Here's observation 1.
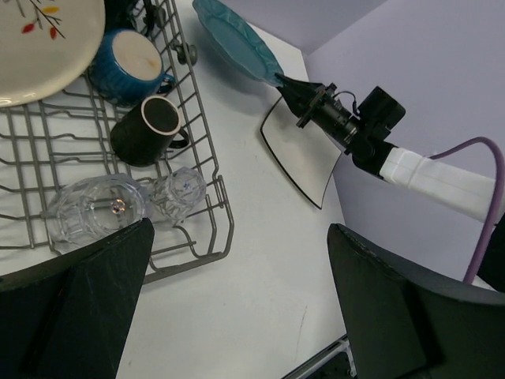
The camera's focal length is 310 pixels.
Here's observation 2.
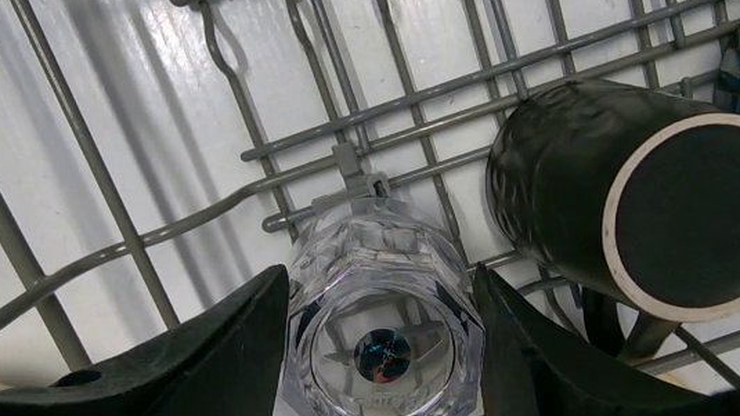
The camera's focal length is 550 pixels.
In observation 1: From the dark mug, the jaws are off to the right as seen in the photo.
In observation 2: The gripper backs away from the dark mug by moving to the left.
